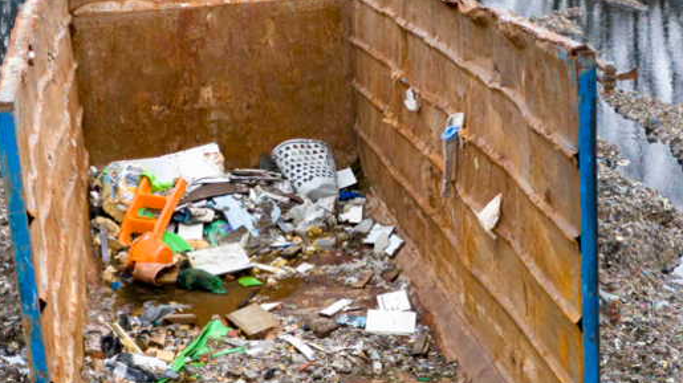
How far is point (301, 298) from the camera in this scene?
19.2ft

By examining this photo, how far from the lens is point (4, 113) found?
10.9 ft

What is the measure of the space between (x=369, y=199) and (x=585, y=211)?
140 inches

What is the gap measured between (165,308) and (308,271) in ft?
3.07

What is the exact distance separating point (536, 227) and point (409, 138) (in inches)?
82.5

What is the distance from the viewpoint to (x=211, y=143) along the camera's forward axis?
7446 mm

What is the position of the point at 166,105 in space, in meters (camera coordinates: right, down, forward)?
(-1.20, -0.58, 7.36)

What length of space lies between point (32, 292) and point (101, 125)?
408 cm

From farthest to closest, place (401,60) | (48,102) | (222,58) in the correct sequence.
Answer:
1. (222,58)
2. (401,60)
3. (48,102)

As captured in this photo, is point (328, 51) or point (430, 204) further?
point (328, 51)

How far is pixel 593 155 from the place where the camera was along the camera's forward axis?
11.2 feet

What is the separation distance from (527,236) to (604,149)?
4.58 meters

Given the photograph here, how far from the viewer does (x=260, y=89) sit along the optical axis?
7.43 metres

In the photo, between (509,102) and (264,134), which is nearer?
(509,102)

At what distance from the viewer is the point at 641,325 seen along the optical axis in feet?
18.2

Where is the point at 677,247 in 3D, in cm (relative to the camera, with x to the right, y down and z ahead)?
(207, 35, 663)

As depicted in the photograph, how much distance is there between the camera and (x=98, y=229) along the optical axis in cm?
645

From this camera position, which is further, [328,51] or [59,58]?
[328,51]

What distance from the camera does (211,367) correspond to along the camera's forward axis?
509 centimetres

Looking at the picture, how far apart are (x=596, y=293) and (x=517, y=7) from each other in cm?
1028

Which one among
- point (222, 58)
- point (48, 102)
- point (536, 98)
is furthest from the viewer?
point (222, 58)

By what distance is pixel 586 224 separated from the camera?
11.4 feet

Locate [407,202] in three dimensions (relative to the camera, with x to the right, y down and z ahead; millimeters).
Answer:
(376, 63, 6107)
